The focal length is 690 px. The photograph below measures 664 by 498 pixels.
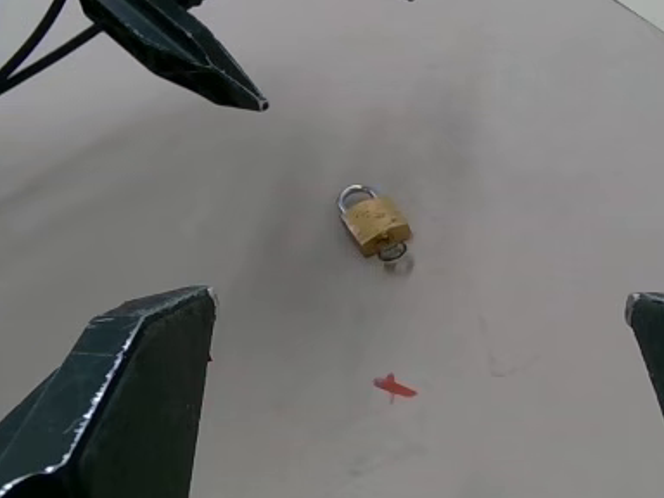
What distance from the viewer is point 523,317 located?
245 millimetres

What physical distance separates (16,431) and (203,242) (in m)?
0.247

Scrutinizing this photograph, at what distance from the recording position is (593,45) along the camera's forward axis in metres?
0.365

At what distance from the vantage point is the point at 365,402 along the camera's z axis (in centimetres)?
23.3

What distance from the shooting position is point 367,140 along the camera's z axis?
1.108 ft

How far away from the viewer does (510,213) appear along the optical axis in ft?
0.931

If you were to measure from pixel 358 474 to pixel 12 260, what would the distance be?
0.206 metres

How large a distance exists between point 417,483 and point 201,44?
0.146 m

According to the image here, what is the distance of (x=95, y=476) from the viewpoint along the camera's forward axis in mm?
61

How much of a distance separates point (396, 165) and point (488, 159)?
4.2 centimetres

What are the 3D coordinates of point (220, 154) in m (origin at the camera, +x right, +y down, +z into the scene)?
(-0.056, -0.048, 0.352)

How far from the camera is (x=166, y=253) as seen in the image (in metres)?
0.308

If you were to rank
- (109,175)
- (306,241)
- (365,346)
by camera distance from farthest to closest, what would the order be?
(109,175), (306,241), (365,346)

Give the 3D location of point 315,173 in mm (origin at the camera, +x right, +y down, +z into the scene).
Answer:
(-7, -36, 327)

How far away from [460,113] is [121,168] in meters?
0.177

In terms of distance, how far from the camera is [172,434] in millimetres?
81

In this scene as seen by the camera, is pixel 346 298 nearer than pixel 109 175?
Yes

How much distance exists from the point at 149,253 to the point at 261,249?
0.174ft

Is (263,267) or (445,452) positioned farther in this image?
(263,267)

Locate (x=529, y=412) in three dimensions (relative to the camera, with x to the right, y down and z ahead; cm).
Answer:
(6.4, 5.3, 21.7)

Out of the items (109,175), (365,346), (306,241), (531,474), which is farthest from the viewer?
(109,175)

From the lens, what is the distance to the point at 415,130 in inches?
13.26

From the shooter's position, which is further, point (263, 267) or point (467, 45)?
point (467, 45)
